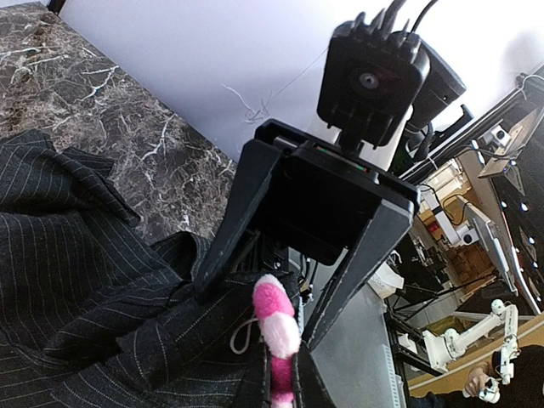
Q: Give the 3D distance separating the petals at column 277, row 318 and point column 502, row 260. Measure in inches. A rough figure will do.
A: Roughly 24 inches.
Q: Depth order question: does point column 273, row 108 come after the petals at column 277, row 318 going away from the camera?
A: Yes
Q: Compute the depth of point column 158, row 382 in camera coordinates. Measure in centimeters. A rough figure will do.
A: About 10 centimeters.
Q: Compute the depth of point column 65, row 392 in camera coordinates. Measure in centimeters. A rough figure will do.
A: 9 centimeters from the camera.
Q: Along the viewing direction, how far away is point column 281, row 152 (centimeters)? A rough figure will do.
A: I'd say 14 centimeters.
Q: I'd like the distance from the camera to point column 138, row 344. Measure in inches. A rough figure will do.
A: It's 4 inches away.
